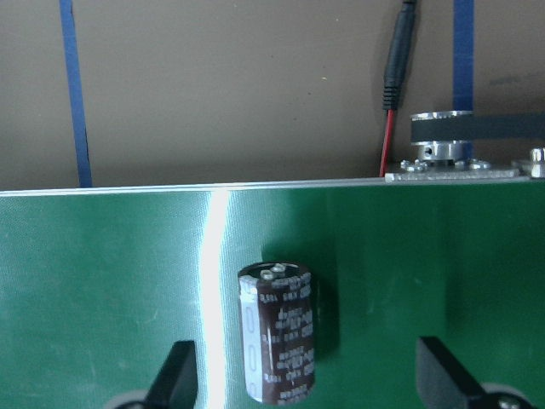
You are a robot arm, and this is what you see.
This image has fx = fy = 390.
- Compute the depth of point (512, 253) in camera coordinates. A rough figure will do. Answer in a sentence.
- The range from the camera to point (512, 253) is 15 centimeters.
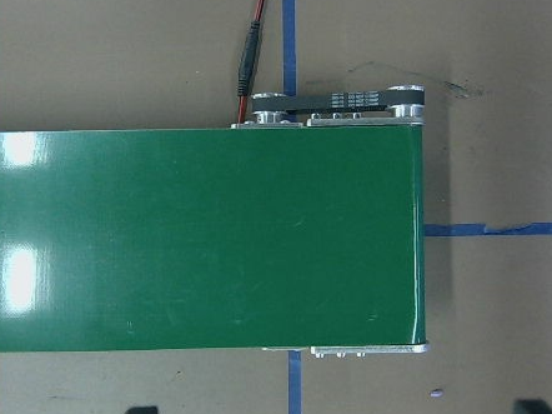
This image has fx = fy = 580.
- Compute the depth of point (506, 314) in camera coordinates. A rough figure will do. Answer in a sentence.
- The range from the camera to point (506, 314) is 46 centimeters.
